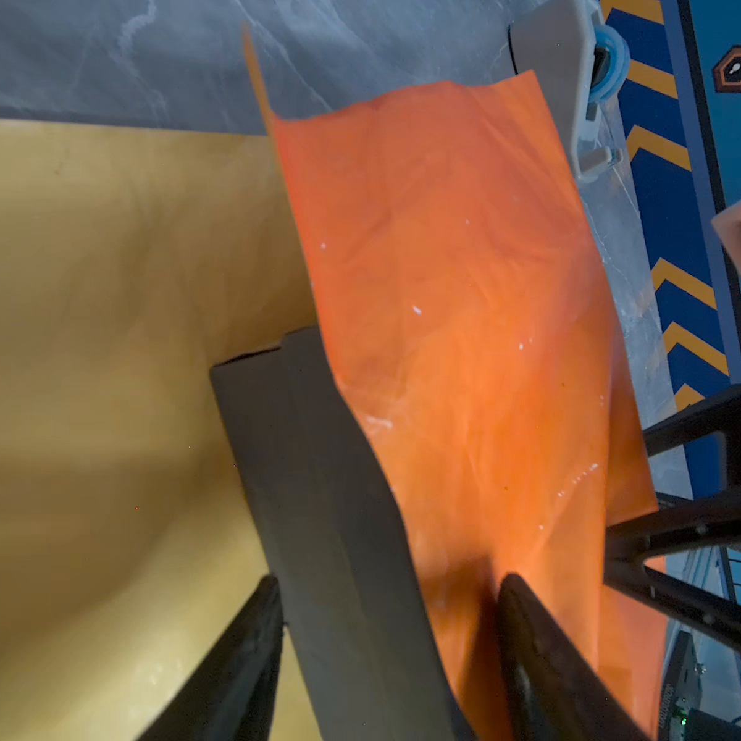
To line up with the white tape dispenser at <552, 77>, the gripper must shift right.
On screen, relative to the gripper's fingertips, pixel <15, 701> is lower.
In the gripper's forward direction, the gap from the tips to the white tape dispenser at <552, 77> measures 28.2 centimeters.
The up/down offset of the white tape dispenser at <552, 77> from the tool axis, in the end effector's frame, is 12.4 centimeters up.
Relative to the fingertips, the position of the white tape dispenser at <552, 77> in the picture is higher.
